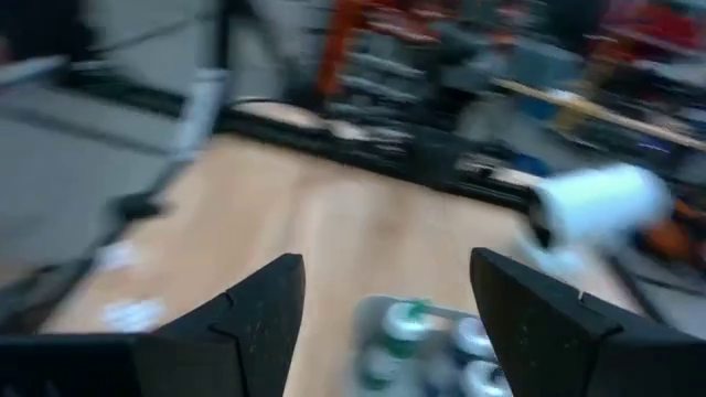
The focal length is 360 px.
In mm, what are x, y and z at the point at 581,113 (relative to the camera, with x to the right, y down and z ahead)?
(1340, -517, 2102)

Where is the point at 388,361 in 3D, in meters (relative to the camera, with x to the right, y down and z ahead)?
(0.029, 0.136, 0.303)

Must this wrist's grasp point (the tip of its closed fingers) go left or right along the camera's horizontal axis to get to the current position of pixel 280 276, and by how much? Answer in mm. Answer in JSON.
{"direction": "left", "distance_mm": 28}

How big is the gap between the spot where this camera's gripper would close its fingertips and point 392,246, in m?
0.406

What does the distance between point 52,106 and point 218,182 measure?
2.123 metres

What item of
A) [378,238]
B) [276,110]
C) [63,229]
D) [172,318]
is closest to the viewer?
[172,318]

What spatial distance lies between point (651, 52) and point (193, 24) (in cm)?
442.8

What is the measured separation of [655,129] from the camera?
2149 millimetres

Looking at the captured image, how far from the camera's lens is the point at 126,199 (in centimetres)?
43.1

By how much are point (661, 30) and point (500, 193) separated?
152.90 inches

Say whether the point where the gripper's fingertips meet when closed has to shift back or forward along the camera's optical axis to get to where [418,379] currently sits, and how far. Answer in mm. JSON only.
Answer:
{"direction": "forward", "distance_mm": 240}

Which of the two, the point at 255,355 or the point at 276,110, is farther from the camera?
the point at 276,110

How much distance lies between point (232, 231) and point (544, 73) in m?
2.129

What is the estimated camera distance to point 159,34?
317.9 centimetres

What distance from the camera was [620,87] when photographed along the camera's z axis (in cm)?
259.0

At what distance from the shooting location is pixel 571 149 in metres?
3.618

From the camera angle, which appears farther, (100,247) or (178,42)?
(178,42)

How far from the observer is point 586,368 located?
0.201 ft

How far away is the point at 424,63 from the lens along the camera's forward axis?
1.492 ft

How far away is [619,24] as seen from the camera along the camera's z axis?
326.7 centimetres

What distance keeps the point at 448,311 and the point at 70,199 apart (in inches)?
67.37

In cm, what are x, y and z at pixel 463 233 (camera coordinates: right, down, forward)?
(17.7, 5.3, 58.4)

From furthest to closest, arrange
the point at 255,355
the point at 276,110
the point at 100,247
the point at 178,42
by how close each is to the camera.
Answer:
the point at 178,42 → the point at 276,110 → the point at 100,247 → the point at 255,355

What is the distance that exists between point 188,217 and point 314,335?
0.219 m

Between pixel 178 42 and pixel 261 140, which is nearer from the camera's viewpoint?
pixel 261 140

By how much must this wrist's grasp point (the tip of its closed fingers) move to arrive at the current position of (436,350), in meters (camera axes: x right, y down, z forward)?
(0.065, 0.120, 0.222)

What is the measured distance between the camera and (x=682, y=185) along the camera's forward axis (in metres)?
2.461
